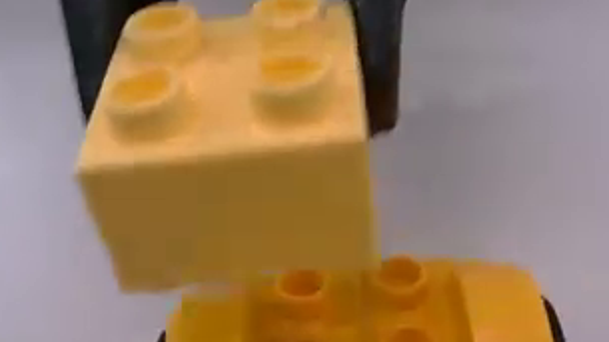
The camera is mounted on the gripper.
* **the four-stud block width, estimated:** 3.2 cm.
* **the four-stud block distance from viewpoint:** 8.6 cm.
